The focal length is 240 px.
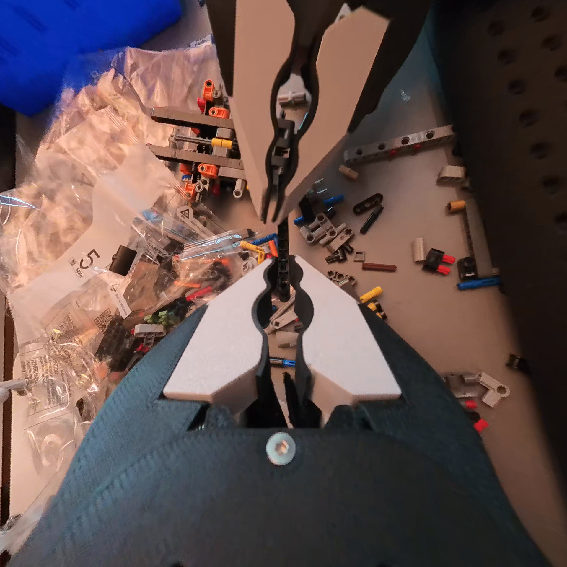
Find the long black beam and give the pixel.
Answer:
(283,245)

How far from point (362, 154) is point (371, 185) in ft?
0.08

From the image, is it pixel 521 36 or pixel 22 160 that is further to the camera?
pixel 22 160

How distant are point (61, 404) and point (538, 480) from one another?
0.38m

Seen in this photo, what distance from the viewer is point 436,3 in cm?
17.2

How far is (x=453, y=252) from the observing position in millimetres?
166

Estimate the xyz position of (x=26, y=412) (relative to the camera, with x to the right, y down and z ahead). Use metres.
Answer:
(-0.296, 0.148, 0.273)

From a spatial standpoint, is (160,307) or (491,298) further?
(160,307)

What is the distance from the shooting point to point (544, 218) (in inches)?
5.28

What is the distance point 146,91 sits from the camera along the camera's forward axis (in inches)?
9.31

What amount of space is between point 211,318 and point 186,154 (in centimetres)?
16.7

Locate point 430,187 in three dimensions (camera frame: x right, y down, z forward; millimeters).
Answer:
(108, -71, 174)

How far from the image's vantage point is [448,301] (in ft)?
0.54

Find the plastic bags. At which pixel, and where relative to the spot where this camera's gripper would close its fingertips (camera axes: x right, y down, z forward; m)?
[92, 245], offset (-0.176, -0.019, 0.067)

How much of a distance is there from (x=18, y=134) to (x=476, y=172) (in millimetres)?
559

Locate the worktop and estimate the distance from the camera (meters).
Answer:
(414, 331), 0.168 meters

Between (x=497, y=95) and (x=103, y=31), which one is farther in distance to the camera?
(x=103, y=31)

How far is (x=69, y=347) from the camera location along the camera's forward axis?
20.5 centimetres

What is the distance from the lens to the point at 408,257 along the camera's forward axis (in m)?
0.17

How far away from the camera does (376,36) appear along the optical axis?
3.94 inches
